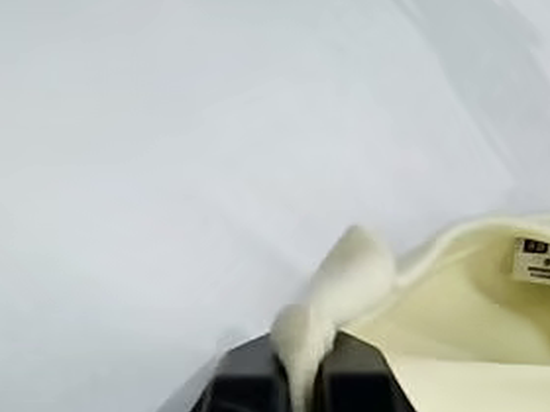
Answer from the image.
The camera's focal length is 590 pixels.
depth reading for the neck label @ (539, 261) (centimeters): 12.9
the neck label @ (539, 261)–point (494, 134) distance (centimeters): 10.9
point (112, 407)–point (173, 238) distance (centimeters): 3.9
